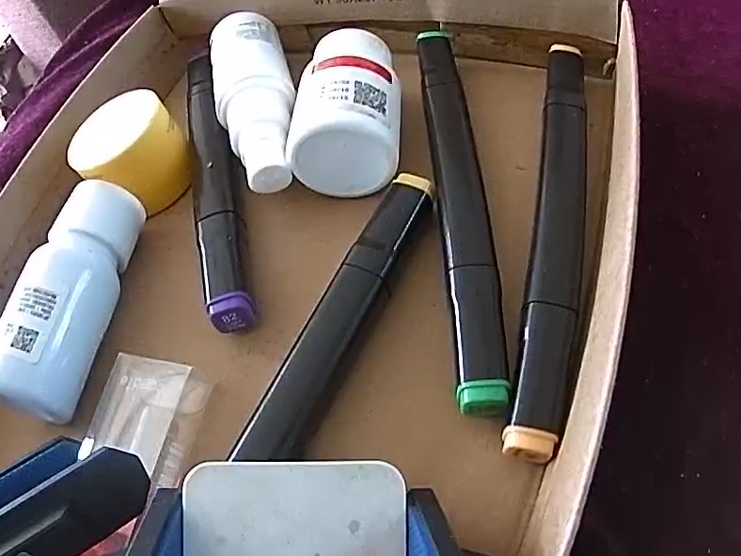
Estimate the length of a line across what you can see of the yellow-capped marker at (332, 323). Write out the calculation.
Actual size ≈ 1.4 cm
Endpoints: (312, 311), (361, 340)
Apparent size = √((361 − 312)² + (340 − 311)²) = 57 px
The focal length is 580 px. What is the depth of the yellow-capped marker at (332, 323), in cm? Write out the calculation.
Distance from the camera = focal length × actual size ÷ apparent size = 580 × 1.4 ÷ 57 = 14.2 cm
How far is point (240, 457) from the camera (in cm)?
13.8
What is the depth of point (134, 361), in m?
0.164
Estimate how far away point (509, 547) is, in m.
0.122
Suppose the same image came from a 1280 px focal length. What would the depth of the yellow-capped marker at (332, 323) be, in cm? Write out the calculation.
Distance from the camera = focal length × actual size ÷ apparent size = 1280 × 1.4 ÷ 57 = 31.4 cm
